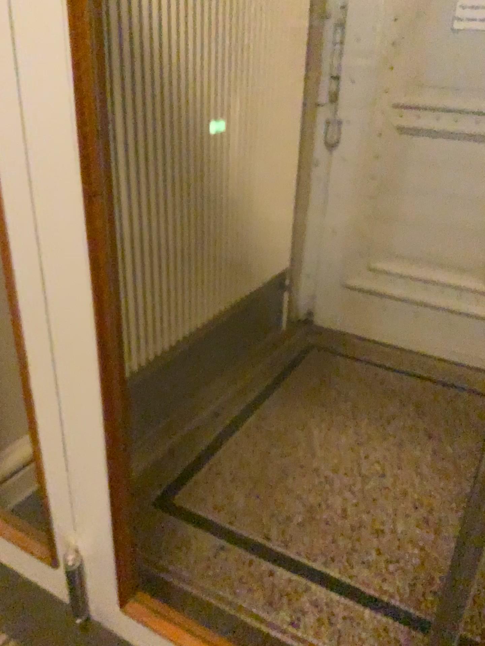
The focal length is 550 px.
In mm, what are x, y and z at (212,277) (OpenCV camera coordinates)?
(-123, -162, 2303)

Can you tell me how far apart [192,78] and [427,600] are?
1.80 m

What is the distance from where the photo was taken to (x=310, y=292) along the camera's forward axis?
3.20 meters

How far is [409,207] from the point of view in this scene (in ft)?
9.26

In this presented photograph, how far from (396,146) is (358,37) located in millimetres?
545

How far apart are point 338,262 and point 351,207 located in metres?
0.32

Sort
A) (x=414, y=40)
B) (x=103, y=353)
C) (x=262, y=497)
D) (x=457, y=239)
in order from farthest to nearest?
(x=457, y=239)
(x=414, y=40)
(x=262, y=497)
(x=103, y=353)

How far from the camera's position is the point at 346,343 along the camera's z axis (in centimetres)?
305

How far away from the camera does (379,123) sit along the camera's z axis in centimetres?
275

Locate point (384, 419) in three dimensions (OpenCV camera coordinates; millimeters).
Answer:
(636, 460, 2445)

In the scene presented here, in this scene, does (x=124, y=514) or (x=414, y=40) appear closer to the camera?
(x=124, y=514)

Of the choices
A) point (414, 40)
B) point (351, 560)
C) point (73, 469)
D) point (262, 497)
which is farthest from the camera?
point (414, 40)

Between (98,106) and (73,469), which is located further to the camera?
(73,469)

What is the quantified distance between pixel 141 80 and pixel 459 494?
5.92 ft

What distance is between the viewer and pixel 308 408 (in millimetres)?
2500

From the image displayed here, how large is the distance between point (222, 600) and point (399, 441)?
1.05m

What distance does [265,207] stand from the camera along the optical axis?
2.60 metres

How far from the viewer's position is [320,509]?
1.93 m

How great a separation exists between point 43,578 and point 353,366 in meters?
1.95

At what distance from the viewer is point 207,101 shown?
6.40 ft

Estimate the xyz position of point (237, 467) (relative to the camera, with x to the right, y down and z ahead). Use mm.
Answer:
(-16, 583, 2113)

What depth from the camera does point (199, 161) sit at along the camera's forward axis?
2.00m

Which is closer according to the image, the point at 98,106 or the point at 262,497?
the point at 98,106
